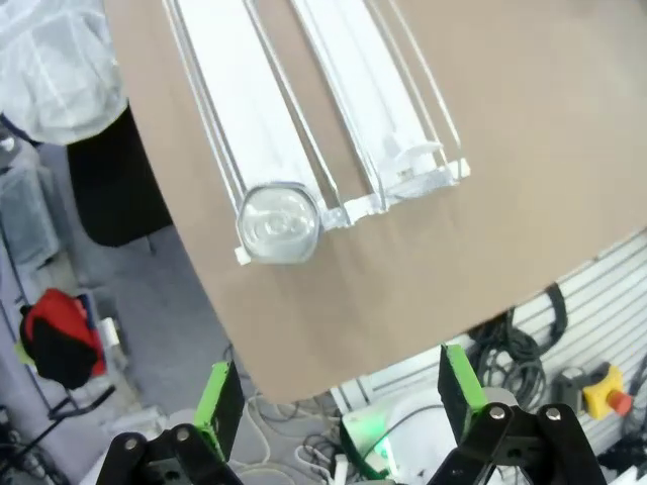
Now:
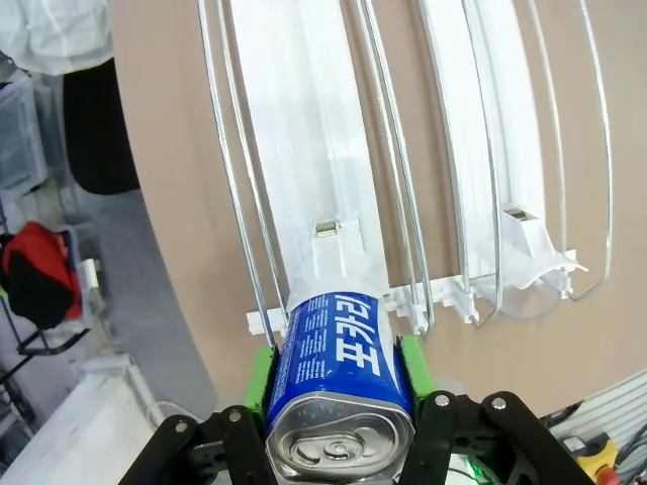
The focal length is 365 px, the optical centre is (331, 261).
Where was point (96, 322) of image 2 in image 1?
[121, 379]
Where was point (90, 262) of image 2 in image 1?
[109, 320]
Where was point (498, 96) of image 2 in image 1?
[370, 70]
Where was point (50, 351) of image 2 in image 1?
[79, 411]
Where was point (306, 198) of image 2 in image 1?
[261, 160]
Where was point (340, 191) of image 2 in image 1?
[280, 151]
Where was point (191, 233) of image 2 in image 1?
[191, 200]
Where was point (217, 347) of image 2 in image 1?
[218, 282]
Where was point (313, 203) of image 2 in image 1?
[265, 162]
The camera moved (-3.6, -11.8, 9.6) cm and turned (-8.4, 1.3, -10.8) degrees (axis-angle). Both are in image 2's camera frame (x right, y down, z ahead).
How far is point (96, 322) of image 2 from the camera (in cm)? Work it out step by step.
Match in image 1: (121, 379)
Lens distortion: too large to triangulate
Depth ≈ 129.2 cm
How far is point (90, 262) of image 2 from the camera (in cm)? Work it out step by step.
Match in image 1: (109, 320)
Lens distortion: too large to triangulate
Depth ≈ 110.1 cm
